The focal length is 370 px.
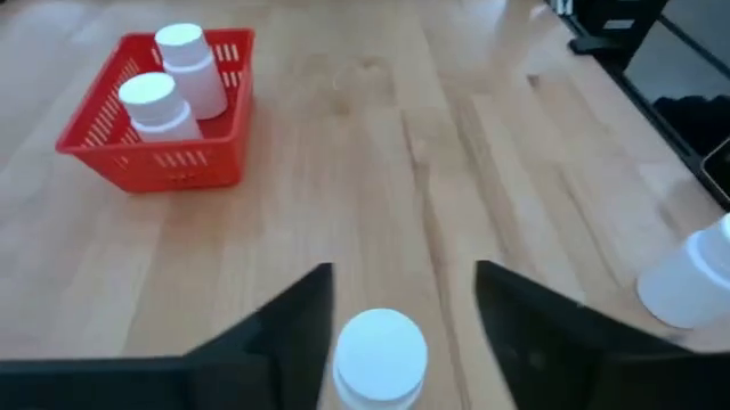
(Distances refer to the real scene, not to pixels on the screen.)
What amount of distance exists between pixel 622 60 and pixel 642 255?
27.2 centimetres

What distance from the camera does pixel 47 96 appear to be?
1.177 feet

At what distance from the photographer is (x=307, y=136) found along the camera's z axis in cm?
32.5

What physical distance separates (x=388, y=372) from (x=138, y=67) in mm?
339

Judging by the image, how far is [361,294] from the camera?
9.19 inches

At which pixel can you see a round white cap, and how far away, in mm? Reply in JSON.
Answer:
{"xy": [380, 355], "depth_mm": 142}

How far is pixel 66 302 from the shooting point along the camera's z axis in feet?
0.747

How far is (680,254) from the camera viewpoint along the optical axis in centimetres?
20.4

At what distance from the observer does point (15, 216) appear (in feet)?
0.878

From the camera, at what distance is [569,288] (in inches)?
9.33

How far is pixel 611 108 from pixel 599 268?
0.193 metres

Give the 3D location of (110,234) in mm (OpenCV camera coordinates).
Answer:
(-183, 18, 259)

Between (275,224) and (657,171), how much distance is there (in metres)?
0.311

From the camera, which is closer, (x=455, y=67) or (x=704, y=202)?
(x=704, y=202)

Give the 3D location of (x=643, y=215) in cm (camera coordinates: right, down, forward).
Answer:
(20.6, 0.5, 27.4)

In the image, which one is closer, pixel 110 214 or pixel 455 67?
pixel 110 214

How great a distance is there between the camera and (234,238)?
258mm

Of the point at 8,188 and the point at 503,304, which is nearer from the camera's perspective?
the point at 503,304
